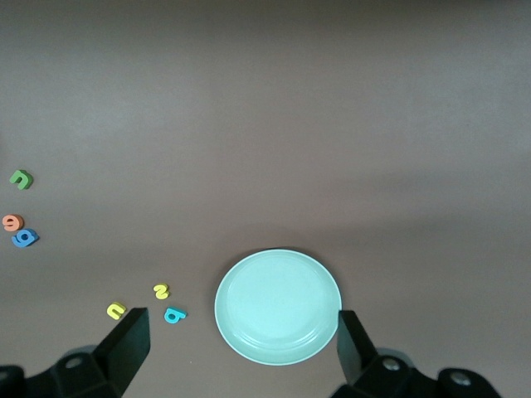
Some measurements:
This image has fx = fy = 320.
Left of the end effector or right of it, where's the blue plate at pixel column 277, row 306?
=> Right.
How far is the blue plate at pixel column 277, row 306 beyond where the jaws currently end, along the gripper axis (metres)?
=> 0.340 m.
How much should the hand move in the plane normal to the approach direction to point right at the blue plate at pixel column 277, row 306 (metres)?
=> Right by 0.030 m / down by 0.152 m.
